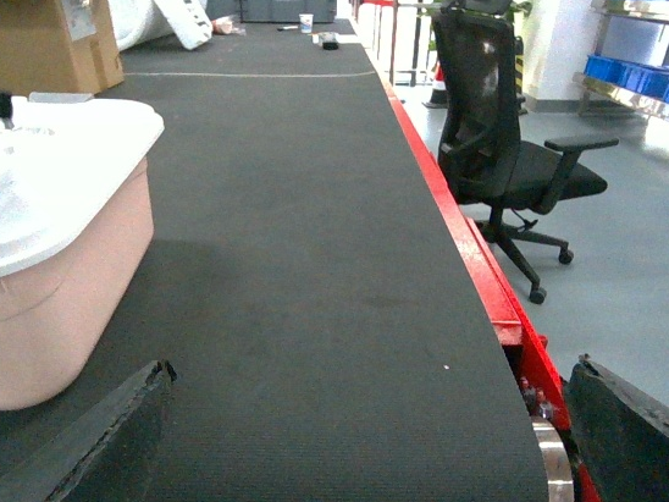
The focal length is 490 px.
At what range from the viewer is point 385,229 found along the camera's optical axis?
64.0cm

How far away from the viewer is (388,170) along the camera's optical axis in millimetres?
824

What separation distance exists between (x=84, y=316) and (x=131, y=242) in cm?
12.5

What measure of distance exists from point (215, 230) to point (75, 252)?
0.924 ft

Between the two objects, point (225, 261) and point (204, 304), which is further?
point (225, 261)

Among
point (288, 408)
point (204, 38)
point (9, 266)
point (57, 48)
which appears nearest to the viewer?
point (9, 266)

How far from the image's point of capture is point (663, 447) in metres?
0.074

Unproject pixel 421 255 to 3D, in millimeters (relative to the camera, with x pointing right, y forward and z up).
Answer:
(102, 580, -6)

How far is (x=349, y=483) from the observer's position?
1.099 feet

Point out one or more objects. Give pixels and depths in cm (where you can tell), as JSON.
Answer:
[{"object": "brown cardboard carton", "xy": [22, 28]}, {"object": "box", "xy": [34, 315], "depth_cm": 31.7}, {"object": "black office chair", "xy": [509, 144]}]

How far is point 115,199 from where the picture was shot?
42.8cm

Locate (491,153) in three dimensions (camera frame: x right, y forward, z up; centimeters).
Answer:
(55.3, 175.5, 34.5)

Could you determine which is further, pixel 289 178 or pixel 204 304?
pixel 289 178

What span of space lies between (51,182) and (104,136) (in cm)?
11.1

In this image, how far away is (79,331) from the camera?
1.211 feet

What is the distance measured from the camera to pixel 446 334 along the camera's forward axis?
0.452 metres

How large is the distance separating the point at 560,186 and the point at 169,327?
63.85 inches

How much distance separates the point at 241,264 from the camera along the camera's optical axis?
55.2cm
